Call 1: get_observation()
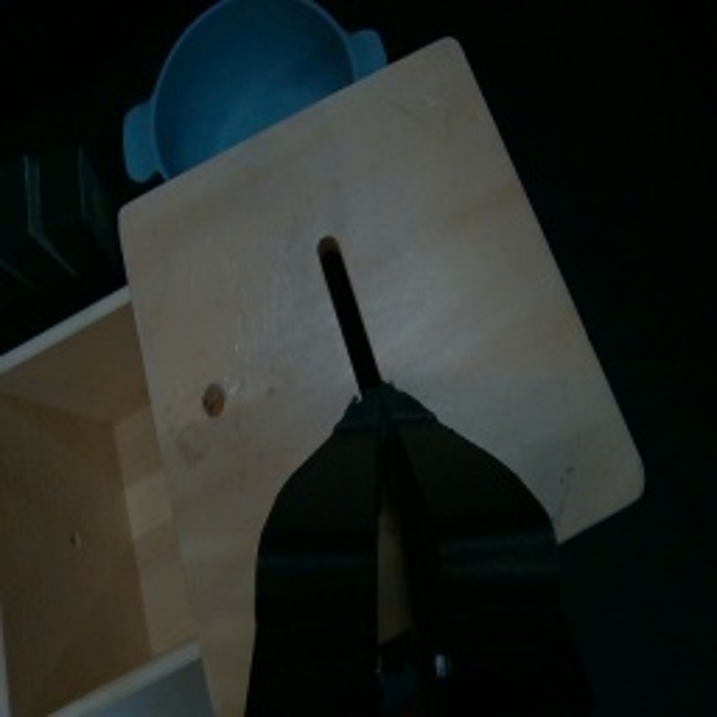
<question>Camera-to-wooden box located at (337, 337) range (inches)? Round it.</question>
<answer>6 inches</answer>
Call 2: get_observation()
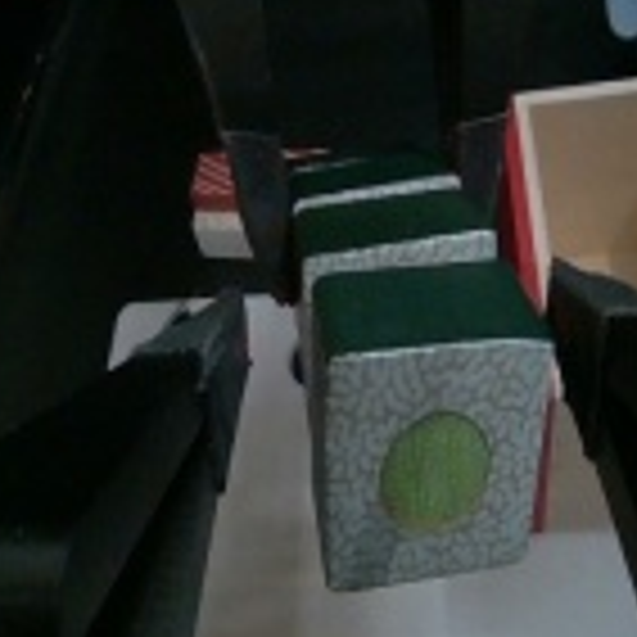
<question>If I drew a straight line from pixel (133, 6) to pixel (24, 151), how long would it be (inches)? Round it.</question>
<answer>5 inches</answer>
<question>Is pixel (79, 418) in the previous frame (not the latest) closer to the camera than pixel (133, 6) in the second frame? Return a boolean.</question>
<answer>True</answer>
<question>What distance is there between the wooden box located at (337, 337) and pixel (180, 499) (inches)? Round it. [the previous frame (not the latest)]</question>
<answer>3 inches</answer>
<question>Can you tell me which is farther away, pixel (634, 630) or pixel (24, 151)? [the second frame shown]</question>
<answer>Pixel (24, 151)</answer>
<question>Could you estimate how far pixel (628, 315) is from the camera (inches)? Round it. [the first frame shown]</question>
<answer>10 inches</answer>
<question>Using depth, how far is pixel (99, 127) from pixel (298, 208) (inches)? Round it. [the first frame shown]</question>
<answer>9 inches</answer>
